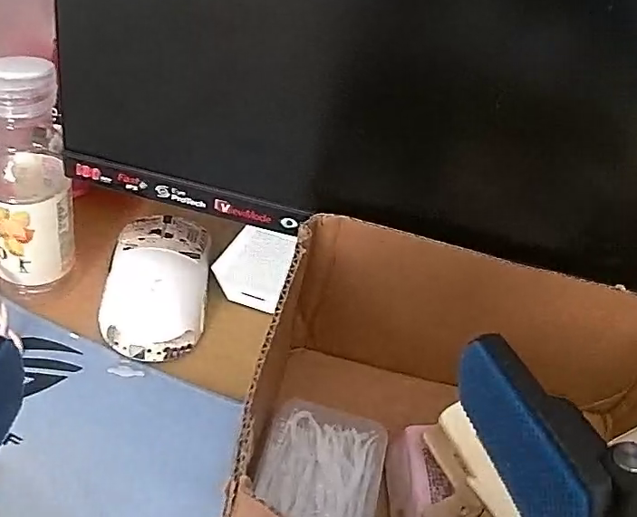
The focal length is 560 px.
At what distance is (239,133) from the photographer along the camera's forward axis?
0.249m

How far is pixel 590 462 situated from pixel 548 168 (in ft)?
0.630

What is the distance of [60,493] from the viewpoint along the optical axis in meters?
0.234

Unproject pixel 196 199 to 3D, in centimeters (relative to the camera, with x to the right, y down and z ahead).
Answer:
(-6.2, -3.0, 27.9)

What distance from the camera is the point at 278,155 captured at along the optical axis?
0.835 feet

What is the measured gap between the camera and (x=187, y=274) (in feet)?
1.073

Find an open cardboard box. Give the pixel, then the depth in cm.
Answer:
[431,279], 28.0 cm

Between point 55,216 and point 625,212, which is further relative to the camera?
point 55,216

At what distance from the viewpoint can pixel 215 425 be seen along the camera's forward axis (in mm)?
289

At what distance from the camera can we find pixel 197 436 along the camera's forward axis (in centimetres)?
28.1

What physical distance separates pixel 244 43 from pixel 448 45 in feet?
0.276

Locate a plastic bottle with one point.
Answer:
(24, 208)

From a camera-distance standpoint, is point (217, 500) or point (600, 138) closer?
point (600, 138)

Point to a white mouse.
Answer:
(154, 303)

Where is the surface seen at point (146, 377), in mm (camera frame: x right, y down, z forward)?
(-95, 69, 302)

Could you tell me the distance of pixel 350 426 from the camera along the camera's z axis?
26.7cm

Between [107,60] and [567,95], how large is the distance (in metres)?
0.205

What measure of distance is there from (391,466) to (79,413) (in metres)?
0.164

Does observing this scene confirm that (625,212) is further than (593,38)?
Yes

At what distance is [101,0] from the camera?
210 mm
